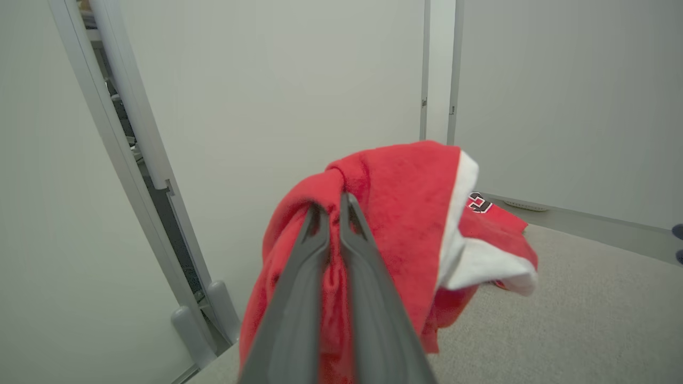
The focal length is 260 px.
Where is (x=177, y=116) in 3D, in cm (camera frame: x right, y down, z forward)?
(-30.1, -15.6, 45.6)

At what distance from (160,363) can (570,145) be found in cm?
131.9

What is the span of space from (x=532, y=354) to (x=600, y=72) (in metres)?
0.905

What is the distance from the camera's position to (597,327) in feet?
0.934

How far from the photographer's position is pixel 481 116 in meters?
0.986

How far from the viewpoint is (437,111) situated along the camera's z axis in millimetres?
1083

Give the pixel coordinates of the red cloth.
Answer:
(405,214)

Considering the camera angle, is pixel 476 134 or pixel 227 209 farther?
pixel 476 134

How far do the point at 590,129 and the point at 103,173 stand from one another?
1.255m

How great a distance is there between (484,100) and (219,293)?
1.094m

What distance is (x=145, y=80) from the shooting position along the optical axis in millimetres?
408

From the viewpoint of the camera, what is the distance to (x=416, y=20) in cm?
89.4

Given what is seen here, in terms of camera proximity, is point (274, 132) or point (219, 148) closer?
point (219, 148)

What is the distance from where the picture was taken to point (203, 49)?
456mm

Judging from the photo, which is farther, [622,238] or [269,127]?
[622,238]

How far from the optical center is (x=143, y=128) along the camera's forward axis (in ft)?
1.387

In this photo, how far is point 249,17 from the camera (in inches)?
19.51

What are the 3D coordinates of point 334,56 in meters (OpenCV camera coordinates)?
(-0.021, -0.390, 0.674)
